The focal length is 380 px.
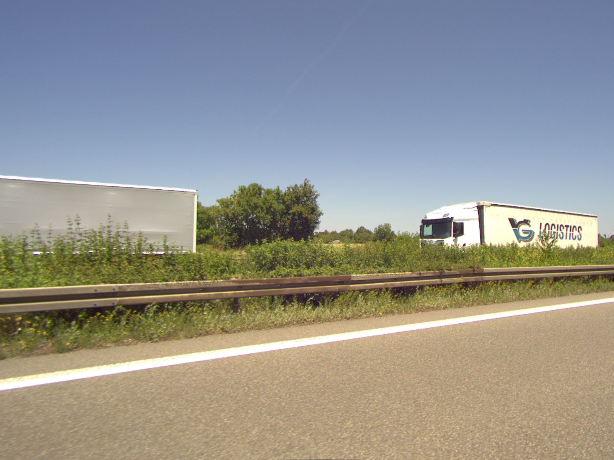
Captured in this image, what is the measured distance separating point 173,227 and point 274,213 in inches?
1348

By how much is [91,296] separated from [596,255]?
48.6 ft

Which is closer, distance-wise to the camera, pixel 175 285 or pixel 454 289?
pixel 175 285

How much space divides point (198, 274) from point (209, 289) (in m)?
0.37

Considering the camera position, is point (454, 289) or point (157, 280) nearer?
point (157, 280)

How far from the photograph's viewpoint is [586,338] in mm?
5435

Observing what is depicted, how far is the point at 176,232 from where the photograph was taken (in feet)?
58.5

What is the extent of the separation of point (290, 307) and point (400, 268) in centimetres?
277

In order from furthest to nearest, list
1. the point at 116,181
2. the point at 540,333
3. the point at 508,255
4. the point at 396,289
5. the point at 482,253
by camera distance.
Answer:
the point at 116,181
the point at 508,255
the point at 482,253
the point at 396,289
the point at 540,333

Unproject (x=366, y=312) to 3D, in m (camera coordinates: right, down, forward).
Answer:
(1.11, 1.48, 6.96)

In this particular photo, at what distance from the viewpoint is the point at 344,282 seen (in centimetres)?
733

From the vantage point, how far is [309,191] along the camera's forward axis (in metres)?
49.3

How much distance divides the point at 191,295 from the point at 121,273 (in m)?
1.12

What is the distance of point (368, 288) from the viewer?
24.6 feet

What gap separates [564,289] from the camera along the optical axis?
10095mm

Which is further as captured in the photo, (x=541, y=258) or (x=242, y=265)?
(x=541, y=258)

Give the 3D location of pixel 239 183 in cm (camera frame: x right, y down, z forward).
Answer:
(-886, -589, 5051)

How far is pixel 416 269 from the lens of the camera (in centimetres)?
817

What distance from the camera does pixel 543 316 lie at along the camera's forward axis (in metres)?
6.81

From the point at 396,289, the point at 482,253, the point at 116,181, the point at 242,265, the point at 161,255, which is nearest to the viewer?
the point at 161,255

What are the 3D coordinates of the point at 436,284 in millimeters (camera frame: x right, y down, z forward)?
(3154, 1263, 9024)

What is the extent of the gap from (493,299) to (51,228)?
9015 millimetres

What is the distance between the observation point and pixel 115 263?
21.5ft
